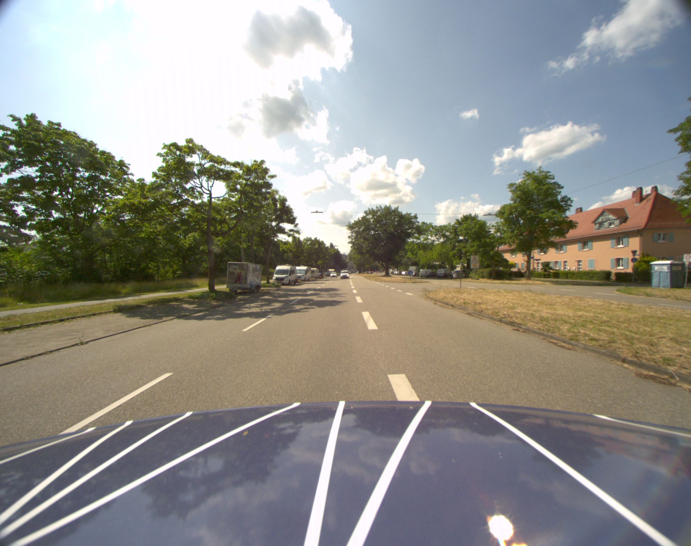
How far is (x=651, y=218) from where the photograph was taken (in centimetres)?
3105

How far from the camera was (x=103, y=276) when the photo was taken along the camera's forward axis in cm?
2425

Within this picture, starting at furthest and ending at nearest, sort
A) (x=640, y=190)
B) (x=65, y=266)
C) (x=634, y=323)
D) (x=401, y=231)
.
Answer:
(x=401, y=231) → (x=640, y=190) → (x=65, y=266) → (x=634, y=323)

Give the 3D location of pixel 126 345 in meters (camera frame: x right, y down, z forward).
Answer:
(-5.57, 1.85, 6.39)

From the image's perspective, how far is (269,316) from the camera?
10210 mm

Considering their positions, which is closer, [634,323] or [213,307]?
[634,323]

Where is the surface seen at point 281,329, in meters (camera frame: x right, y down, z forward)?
(-1.92, 1.70, 7.60)

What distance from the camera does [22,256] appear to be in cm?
2012

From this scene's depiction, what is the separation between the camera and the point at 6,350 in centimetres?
583

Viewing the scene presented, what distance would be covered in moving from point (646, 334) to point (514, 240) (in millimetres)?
29040

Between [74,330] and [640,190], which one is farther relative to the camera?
[640,190]

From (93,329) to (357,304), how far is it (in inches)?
404

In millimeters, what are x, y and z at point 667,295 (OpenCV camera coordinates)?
(21685, 1513, 17422)

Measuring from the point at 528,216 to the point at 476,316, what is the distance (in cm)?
2752

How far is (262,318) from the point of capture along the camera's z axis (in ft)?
32.0

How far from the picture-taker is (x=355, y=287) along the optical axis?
27317 mm

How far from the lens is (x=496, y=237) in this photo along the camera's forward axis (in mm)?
35647

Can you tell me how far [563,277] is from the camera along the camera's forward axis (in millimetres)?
38596

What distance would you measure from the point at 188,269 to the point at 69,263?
45.4 ft

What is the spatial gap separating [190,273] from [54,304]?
30203 mm

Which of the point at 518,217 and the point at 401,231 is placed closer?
the point at 518,217

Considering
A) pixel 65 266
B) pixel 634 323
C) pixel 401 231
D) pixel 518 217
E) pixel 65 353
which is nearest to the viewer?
pixel 65 353

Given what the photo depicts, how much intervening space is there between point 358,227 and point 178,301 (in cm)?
4866
